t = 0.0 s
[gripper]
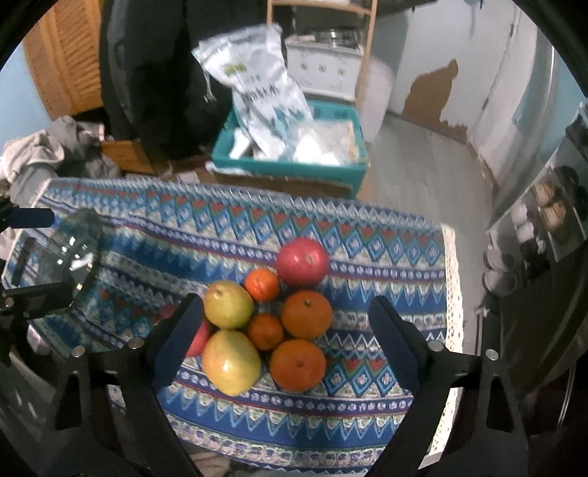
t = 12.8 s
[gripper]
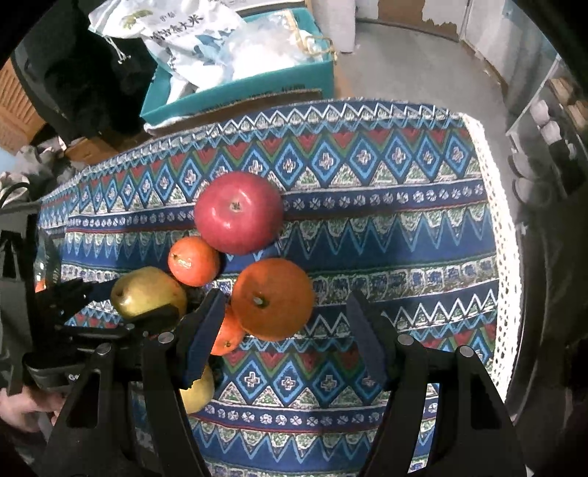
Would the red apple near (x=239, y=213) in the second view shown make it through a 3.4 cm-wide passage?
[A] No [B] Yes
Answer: A
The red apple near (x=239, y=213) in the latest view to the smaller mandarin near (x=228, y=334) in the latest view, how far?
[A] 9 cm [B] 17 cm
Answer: A
